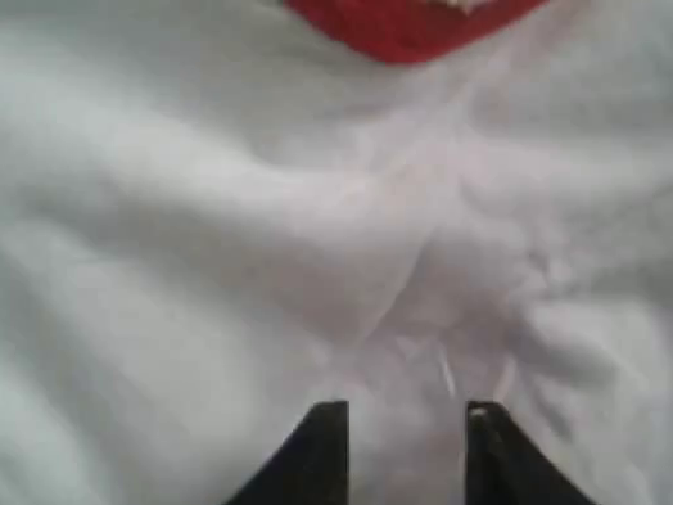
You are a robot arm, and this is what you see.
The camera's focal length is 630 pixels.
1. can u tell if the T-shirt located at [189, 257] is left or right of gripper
Left.
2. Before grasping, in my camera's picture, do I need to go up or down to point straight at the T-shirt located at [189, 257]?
Go up.
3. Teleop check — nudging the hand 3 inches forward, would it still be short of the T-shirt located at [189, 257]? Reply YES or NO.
NO.
